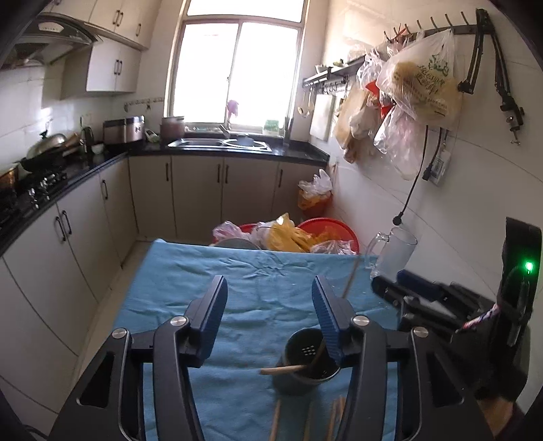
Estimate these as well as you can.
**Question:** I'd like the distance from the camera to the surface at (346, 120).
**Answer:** Approx. 0.935 m.

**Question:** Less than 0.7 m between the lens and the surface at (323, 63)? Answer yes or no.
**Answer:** No.

